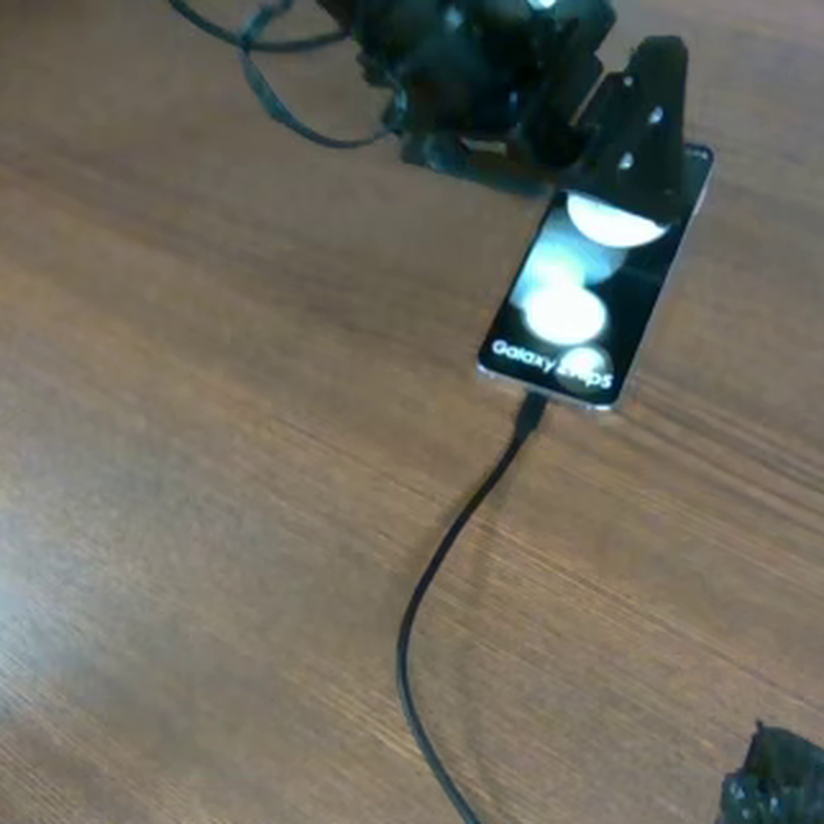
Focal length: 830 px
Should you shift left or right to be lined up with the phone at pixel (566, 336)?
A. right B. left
A
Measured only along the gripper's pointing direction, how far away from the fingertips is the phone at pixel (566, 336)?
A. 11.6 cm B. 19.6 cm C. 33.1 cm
C
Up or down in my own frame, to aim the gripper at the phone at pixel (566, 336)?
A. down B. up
A
